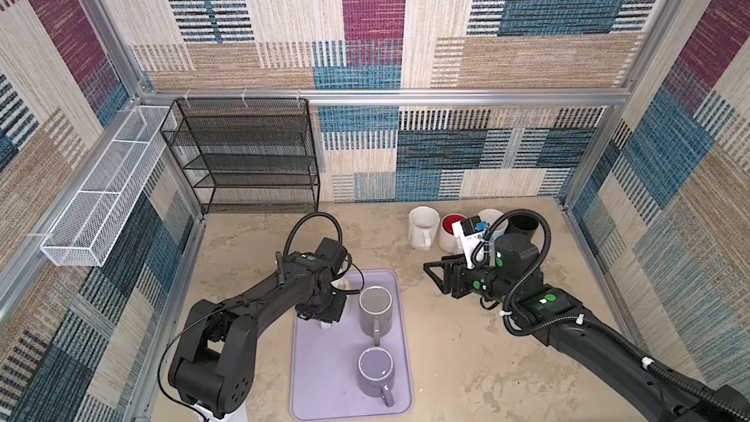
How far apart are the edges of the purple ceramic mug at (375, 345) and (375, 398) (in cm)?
10.7
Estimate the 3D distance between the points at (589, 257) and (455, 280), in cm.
67.4
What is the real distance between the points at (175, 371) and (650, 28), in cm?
114.3
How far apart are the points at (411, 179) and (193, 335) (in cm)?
85.7
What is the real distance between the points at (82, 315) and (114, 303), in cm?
9.3
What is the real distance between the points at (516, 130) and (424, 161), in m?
0.27
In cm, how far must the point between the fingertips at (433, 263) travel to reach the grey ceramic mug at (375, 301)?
16.9
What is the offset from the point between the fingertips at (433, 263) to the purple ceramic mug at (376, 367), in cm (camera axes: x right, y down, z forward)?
-11.9, 21.9, 0.4
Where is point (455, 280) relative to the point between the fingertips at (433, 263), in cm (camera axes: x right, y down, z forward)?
2.5, 2.6, -9.9
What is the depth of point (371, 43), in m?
0.88
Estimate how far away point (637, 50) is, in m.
0.90
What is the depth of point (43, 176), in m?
0.68
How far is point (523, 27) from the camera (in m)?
0.86
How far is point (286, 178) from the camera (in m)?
1.20
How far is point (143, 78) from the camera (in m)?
0.93
